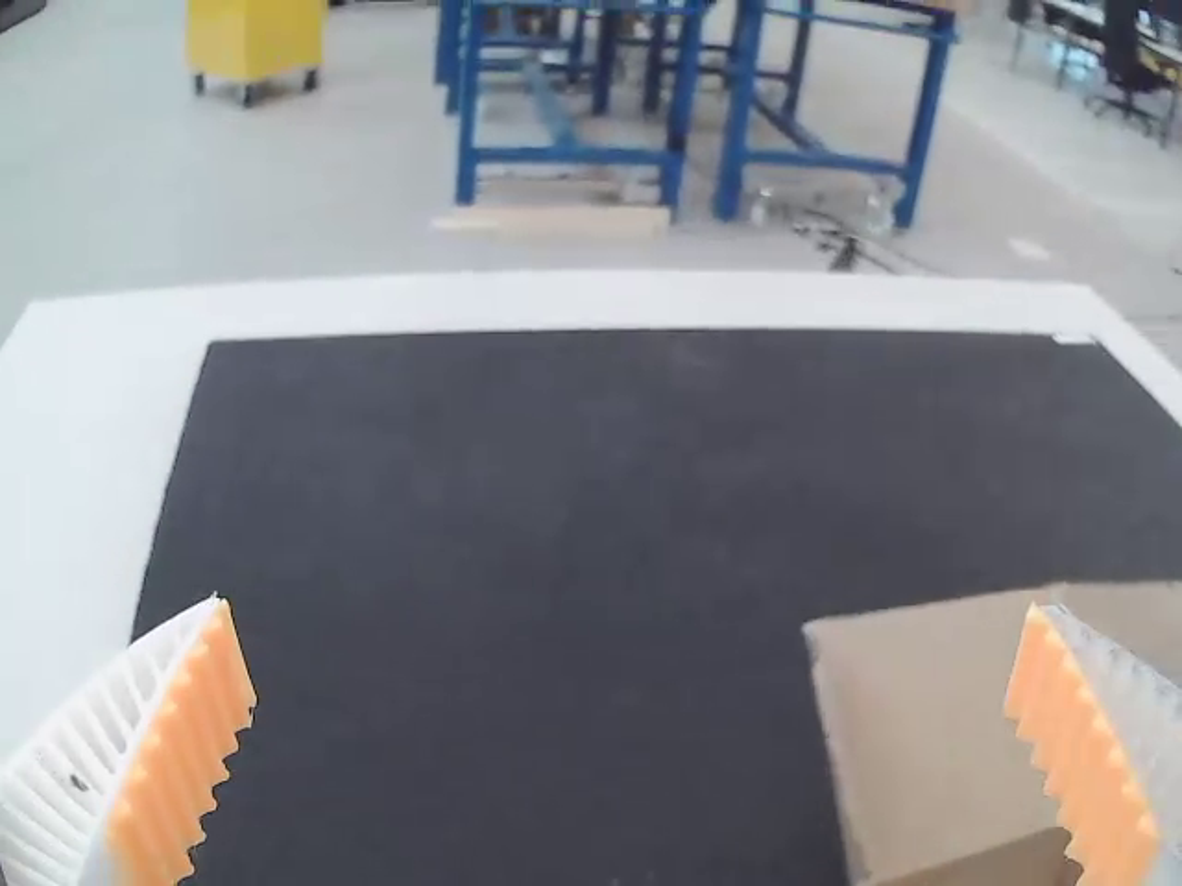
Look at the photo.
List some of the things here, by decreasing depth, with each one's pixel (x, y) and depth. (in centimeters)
black office chair: [1121, 63], 629.1 cm
wooden plank: [543, 220], 298.7 cm
cardboard box: [935, 787], 42.8 cm

